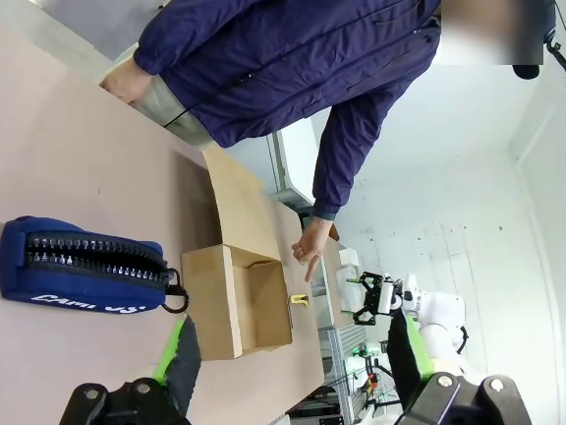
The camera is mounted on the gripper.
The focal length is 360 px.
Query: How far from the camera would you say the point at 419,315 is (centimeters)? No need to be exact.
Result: The point at 419,315 sits about 86 centimeters away.
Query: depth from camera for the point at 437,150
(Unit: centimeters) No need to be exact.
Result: Somewhere near 302 centimeters.
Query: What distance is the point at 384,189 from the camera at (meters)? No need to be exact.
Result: Looks like 3.49 meters.
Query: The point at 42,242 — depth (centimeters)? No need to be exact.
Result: The camera is 27 centimeters from the point at 42,242.
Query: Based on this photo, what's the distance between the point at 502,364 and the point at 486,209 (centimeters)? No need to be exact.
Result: I'd say 156 centimeters.
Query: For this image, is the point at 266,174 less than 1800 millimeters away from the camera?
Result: No
